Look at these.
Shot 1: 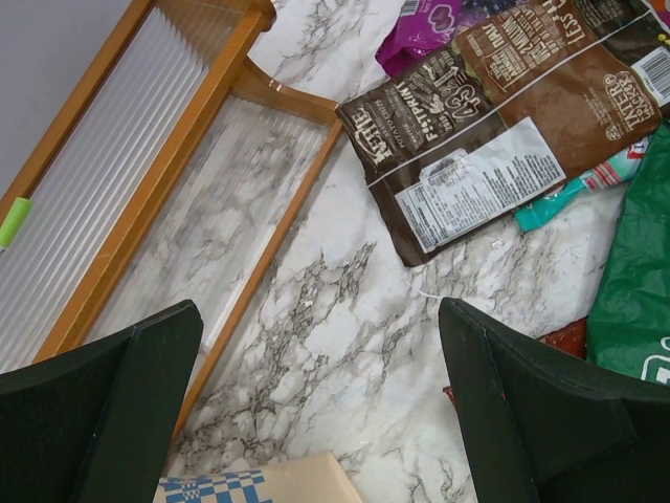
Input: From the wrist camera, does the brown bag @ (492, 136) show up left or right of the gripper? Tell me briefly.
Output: right
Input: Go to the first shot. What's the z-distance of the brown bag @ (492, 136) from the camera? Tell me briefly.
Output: Close to 0.368 m.
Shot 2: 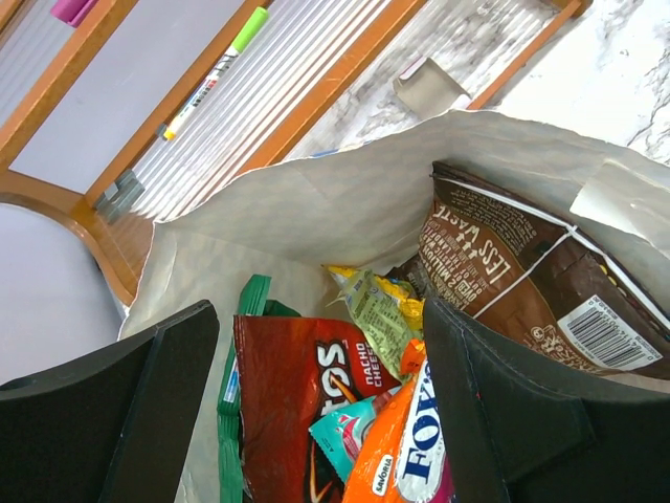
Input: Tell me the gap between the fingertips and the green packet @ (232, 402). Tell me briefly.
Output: About 0.126 m from the green packet @ (232, 402).
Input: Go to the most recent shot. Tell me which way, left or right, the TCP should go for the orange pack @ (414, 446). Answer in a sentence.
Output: I'm going with right.
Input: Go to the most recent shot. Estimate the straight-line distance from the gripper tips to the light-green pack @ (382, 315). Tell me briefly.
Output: My estimate: 0.200 m.
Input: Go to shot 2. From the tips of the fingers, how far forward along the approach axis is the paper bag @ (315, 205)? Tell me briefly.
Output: About 0.098 m along the axis.
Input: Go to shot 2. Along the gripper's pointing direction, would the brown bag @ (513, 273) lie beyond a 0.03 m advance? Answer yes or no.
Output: Yes.
